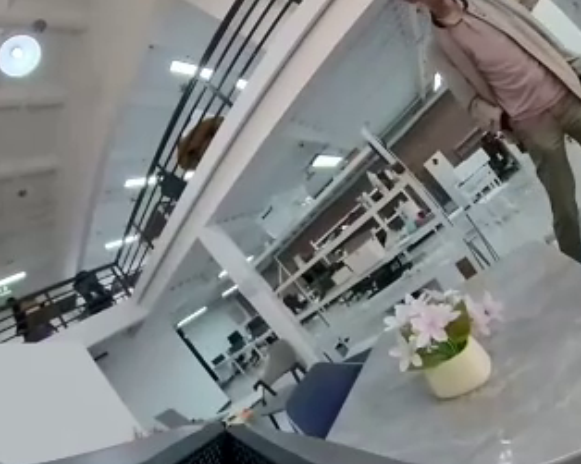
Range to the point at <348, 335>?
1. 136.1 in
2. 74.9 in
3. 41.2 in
1

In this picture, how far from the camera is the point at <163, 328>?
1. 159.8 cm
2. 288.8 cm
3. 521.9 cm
3

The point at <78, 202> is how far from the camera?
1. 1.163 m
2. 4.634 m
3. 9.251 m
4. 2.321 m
2

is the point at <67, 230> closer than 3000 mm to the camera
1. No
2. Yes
1

